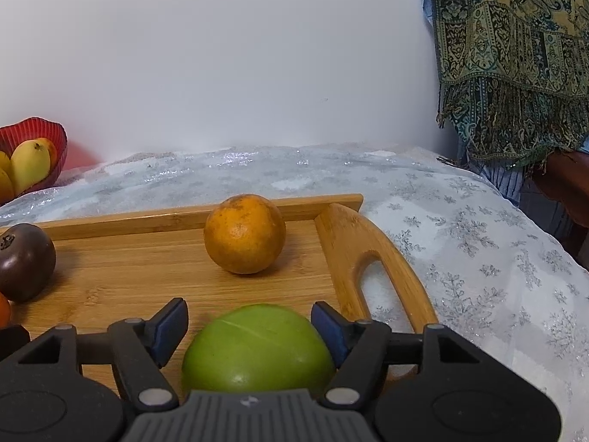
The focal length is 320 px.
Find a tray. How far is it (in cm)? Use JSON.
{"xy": [124, 264], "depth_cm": 23.4}
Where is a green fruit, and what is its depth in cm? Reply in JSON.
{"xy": [257, 348], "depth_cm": 9.1}
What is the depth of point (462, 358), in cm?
6.8
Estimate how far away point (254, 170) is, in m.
0.406
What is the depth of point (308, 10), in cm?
45.9
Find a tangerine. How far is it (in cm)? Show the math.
Position in the image: (245, 227)
Endpoints: (204, 238), (285, 230)
Apparent size = √((285 − 204)² + (238 − 230)²) = 81 px
Real size ≈ 5.2 cm
Distance = focal length × real size / apparent size = 320 × 5.2 / 81 = 20.5 cm
